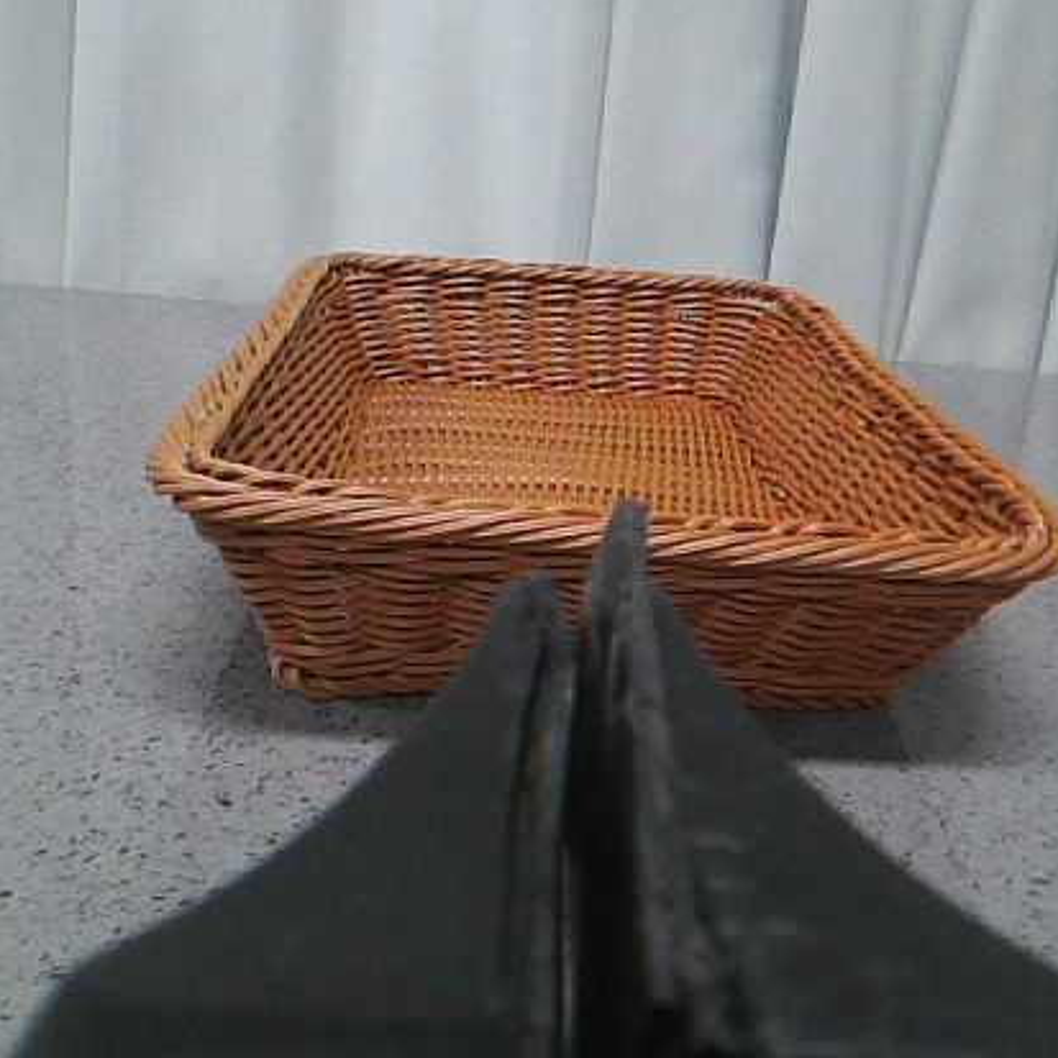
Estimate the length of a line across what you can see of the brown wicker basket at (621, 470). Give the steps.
Physical size ≈ 24.2 cm
Opposite edges: (149, 472), (1038, 491)
Apparent size = √((1038 - 149)² + (491 - 472)²) = 889 px
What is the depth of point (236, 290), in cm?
78.4
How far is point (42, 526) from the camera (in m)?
0.429
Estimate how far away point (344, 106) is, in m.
0.756
